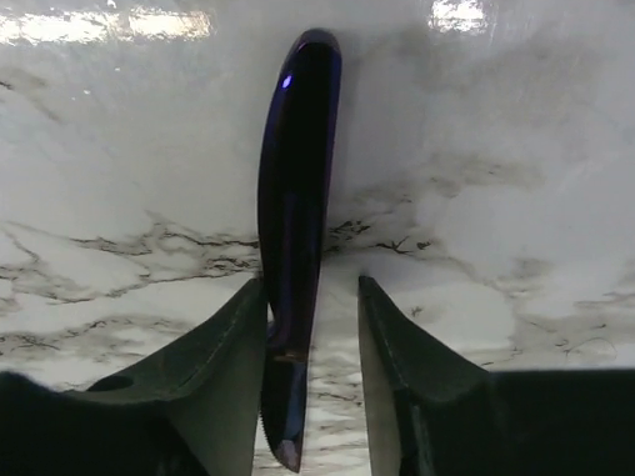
farther one between the point at <169, 386> and the point at <534, 96>: point at <534, 96>
range to the point at <271, 264> (m): 0.138
measured distance the point at <366, 25> to the point at <169, 386> (m): 0.075
distance camera to the point at <366, 25> (m): 0.096
farther of the point at <33, 150> and the point at <369, 25>: point at <33, 150>
the point at <501, 139> distance from lens (m): 0.113
Euclidean distance the point at <501, 139> to the point at <33, 150> (m): 0.113
